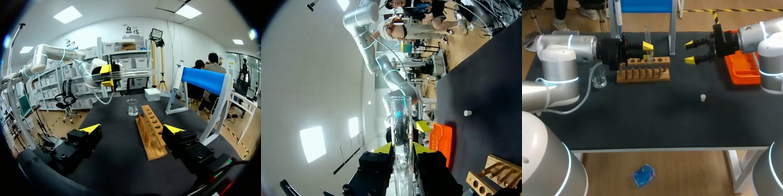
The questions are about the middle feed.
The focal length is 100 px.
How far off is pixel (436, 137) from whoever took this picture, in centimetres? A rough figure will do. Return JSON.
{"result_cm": 55}
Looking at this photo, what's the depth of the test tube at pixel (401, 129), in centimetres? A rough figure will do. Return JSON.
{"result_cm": 9}
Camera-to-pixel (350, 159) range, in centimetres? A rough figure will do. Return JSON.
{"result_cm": 246}
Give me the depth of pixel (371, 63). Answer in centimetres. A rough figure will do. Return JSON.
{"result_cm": 69}
